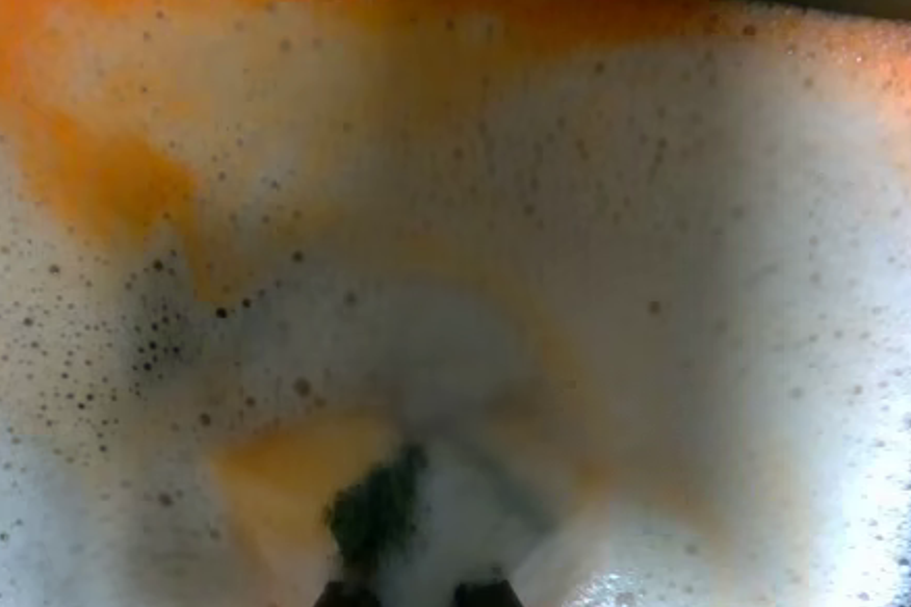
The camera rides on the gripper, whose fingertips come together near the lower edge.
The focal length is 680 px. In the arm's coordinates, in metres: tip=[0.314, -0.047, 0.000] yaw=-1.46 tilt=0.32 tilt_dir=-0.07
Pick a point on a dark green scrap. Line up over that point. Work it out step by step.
Dark green scrap: pixel (373, 508)
Going straight down, the gripper lands at: (408, 583)
Offset right in the image: about -0.006 m
Offset up in the image: about 0.014 m
Image right, in the arm's axes = (cos(yaw), sin(yaw)) = (cos(-1.46), sin(-1.46)) = (0.111, -0.994)
Image up, in the arm's axes = (-sin(yaw), cos(yaw)) = (0.994, 0.111)
Move = offset right * image right + offset up * image up = -0.006 * (0.111, -0.994) + 0.014 * (0.994, 0.111) = (0.013, 0.008) m
Target = tip + move = (0.314, -0.047) + (0.013, 0.008) = (0.327, -0.039) m
Length of the move = sqrt(0.013^2 + 0.008^2) = 0.015 m
Lined up before the move (within 0.02 m)? 0.015 < 0.02, so yes
